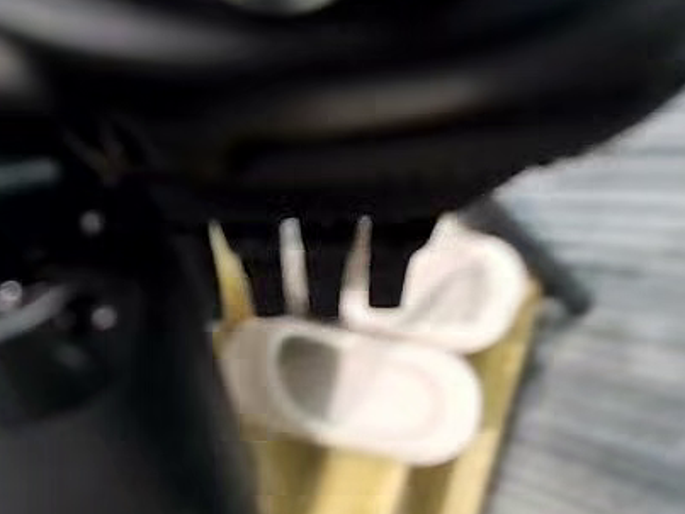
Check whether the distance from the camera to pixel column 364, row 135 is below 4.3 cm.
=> no
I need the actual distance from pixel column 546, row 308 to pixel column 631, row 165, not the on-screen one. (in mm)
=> 183 mm
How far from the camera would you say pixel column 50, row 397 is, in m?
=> 0.048 m
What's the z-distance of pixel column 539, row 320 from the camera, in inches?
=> 24.4 in
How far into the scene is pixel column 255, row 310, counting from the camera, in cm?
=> 13.7 cm
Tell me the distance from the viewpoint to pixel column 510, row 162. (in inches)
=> 2.5 in
